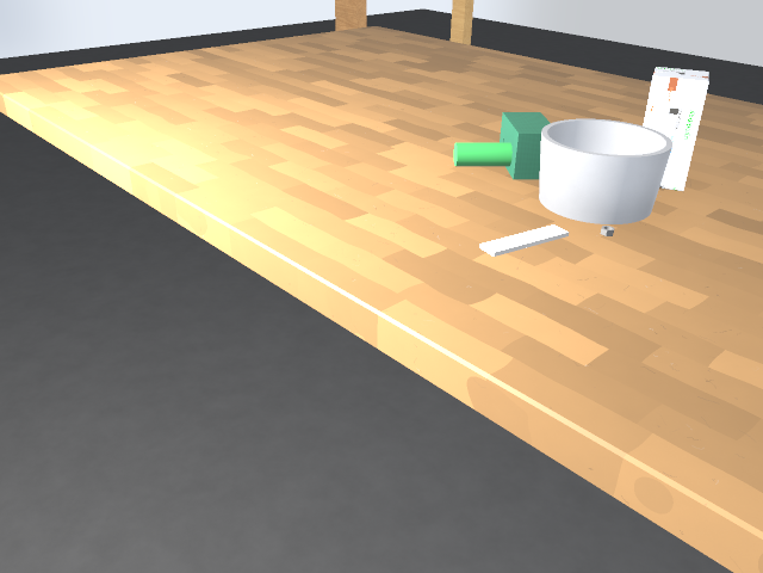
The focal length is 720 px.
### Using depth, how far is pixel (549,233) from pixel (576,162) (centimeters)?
roughly 6.3 centimeters

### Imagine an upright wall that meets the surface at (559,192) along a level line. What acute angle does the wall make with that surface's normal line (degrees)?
roughly 84°

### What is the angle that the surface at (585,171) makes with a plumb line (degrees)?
roughly 5°

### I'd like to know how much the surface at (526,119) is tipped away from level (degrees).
roughly 0°

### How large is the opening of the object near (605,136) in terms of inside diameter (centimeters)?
roughly 9.8 centimeters

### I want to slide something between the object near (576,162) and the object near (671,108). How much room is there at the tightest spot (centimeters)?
roughly 1.3 centimeters

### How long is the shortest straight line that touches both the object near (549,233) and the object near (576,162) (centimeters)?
roughly 2.7 centimeters

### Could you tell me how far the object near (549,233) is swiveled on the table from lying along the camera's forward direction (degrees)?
roughly 58°

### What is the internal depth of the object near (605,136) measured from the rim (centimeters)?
roughly 5.7 centimeters

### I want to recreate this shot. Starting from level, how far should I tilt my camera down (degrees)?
roughly 29°

